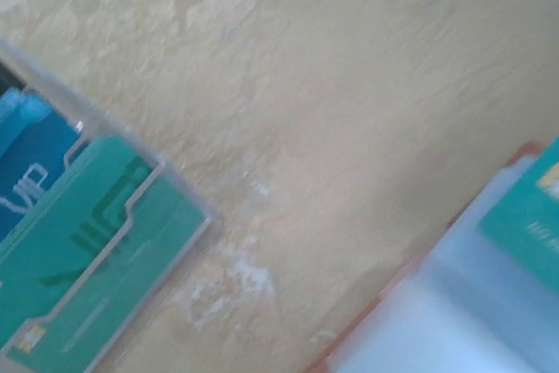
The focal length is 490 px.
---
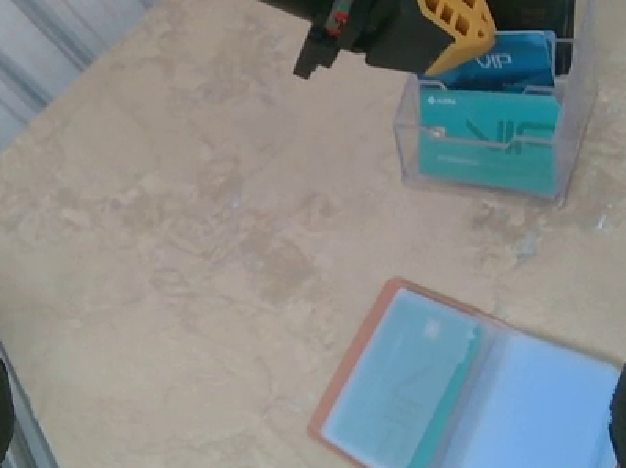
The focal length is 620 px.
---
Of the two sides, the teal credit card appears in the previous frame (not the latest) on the left.
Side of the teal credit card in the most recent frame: right.
